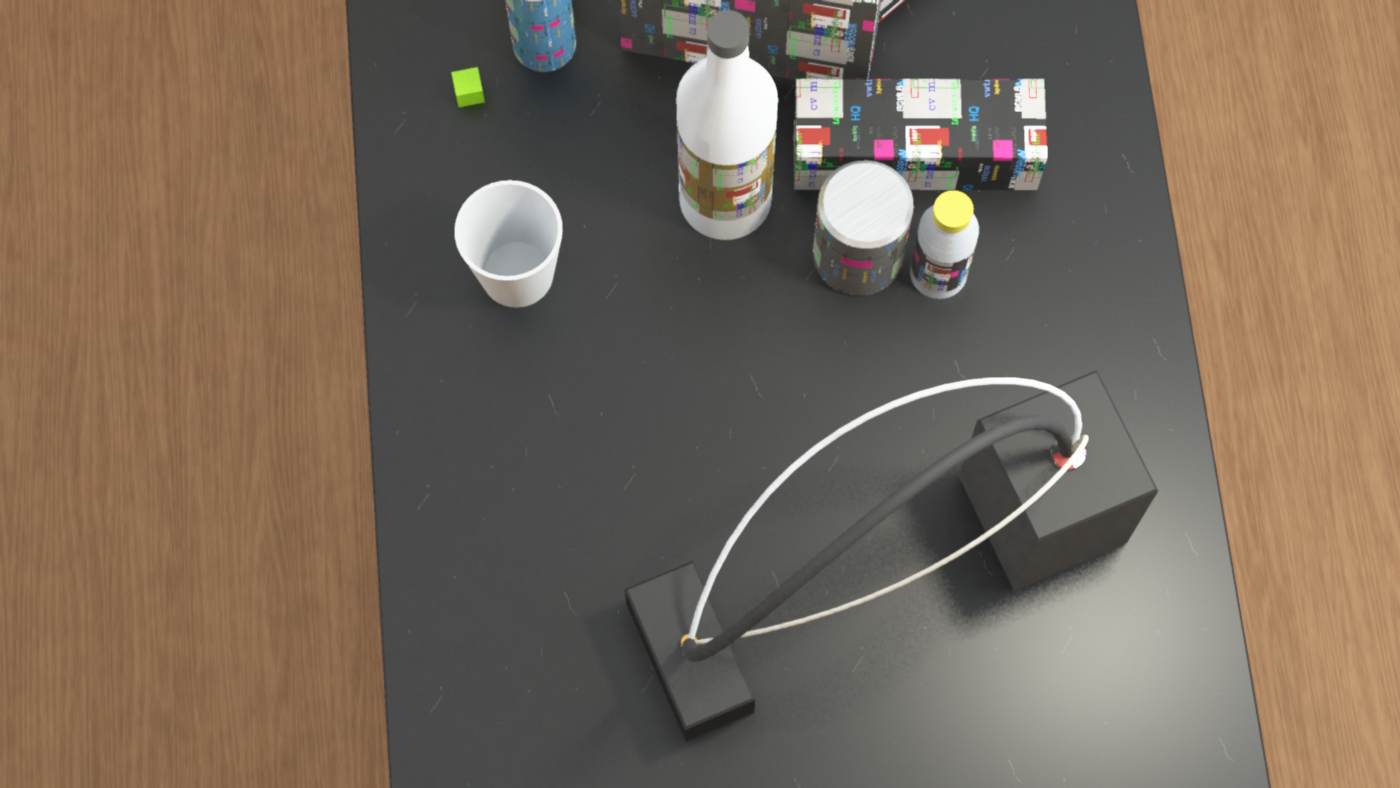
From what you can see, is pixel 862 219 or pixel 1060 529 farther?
pixel 862 219

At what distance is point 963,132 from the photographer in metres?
1.99

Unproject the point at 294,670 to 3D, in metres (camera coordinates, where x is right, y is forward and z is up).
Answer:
(-0.422, 2.582, -0.288)

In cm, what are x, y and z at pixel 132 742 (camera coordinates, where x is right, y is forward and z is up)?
(-58.5, 255.8, -35.9)

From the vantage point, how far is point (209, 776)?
2.55 m

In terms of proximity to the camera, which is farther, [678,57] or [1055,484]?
[678,57]

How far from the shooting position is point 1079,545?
1.88 m

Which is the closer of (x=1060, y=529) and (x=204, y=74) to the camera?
(x=1060, y=529)

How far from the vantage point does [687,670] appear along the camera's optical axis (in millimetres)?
1867

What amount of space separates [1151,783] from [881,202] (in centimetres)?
49.1

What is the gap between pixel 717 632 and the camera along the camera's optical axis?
1.88 m

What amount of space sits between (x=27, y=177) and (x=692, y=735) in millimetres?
1252

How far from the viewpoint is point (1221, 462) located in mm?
2651

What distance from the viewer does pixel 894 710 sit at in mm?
1909

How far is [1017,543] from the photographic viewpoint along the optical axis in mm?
1863

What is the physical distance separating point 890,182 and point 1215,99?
97.3cm

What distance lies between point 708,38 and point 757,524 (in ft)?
1.33
